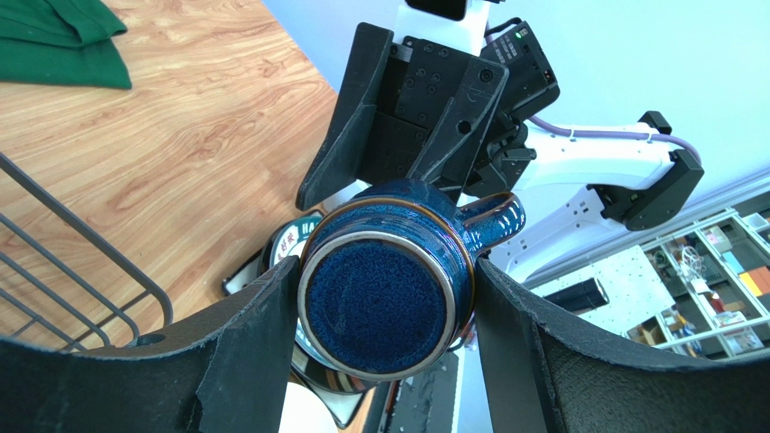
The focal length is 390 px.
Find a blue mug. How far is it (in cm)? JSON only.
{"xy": [394, 248], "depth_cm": 11.3}
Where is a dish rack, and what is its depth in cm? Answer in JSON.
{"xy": [73, 337], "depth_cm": 29.6}
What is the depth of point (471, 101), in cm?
22.1
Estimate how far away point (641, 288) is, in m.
2.43
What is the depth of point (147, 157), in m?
0.41
